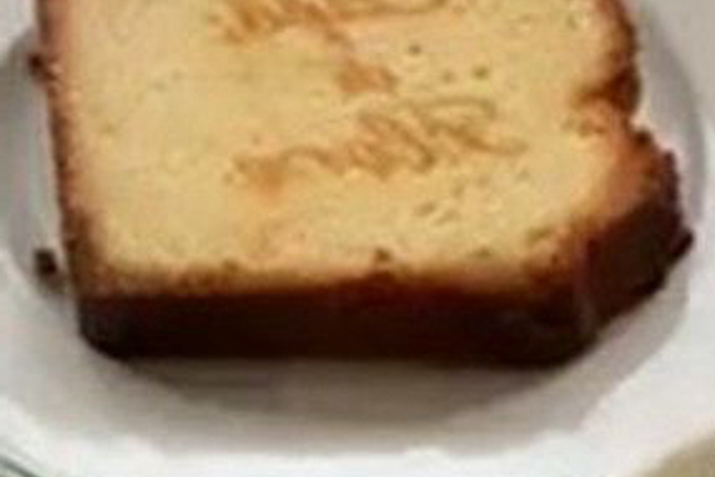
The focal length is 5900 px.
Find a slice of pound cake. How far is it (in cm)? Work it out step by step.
Location: (352, 134)
Endpoints: (53, 114), (673, 166)
Size in pixels = √((673 - 53)² + (166 - 114)²) = 622 px
Actual size ≈ 11.4 cm
Distance from the camera = focal length × actual size / size in pixels = 5900 × 11.4 / 622 = 108.1 cm
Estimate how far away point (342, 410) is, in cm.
104.5
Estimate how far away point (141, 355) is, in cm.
104.5
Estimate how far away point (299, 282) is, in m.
1.041
